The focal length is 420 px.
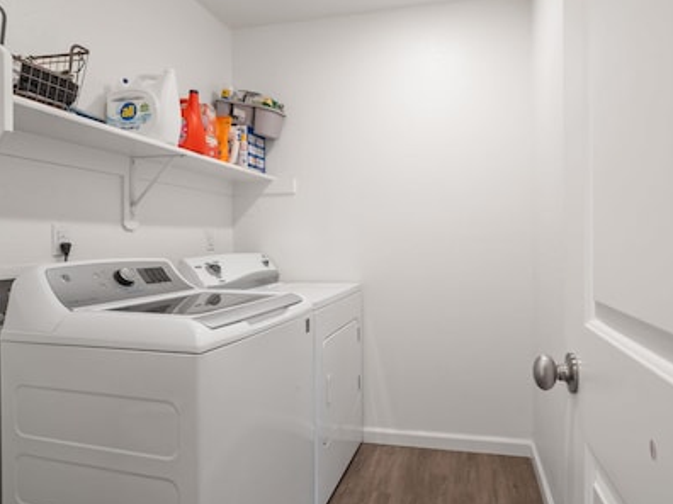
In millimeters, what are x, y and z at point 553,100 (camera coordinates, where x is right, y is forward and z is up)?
(963, 1695, 670)

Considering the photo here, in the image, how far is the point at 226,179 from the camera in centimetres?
269

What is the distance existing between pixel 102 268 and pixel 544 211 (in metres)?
1.91

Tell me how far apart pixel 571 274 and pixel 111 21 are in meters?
2.11

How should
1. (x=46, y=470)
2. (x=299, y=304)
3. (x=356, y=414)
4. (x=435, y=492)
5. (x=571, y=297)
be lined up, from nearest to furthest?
(x=571, y=297)
(x=46, y=470)
(x=299, y=304)
(x=435, y=492)
(x=356, y=414)

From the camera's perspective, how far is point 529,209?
2.30m

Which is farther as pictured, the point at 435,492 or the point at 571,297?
the point at 435,492

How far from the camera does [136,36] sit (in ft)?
6.60

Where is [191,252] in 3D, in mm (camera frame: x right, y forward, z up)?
(-793, 2437, 14)

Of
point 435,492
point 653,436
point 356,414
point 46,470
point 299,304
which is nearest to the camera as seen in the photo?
point 653,436

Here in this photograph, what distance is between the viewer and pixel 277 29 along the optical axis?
270cm

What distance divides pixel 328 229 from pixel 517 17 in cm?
171

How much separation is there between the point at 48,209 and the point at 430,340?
1.98 meters

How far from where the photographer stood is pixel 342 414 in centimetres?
227

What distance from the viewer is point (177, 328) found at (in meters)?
1.17

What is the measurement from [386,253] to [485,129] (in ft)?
3.14

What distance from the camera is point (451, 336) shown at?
2.48m

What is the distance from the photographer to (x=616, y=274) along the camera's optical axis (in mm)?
549

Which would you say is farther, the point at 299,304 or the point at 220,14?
the point at 220,14

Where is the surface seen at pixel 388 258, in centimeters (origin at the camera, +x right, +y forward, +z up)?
(34, 257, -3)

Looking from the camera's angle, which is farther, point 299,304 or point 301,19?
point 301,19

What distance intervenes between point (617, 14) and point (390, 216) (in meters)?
2.06

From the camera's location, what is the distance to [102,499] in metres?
1.27
